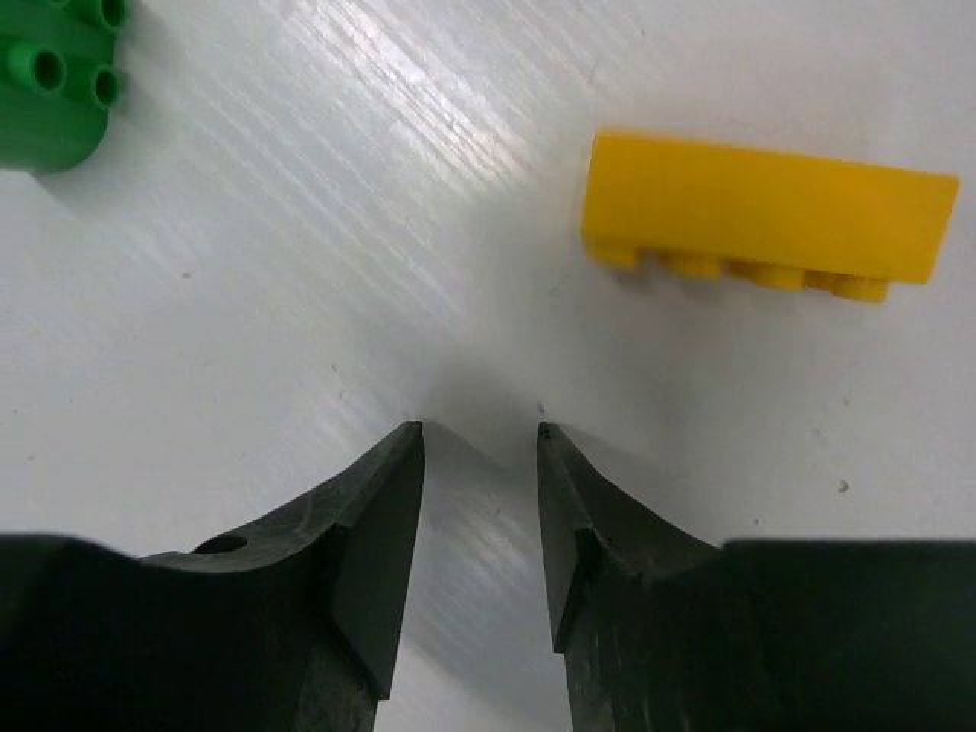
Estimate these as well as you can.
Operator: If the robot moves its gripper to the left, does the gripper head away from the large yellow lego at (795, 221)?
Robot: Yes
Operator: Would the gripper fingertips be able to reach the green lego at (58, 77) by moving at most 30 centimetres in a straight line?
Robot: Yes
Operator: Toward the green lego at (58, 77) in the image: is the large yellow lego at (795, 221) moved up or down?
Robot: up
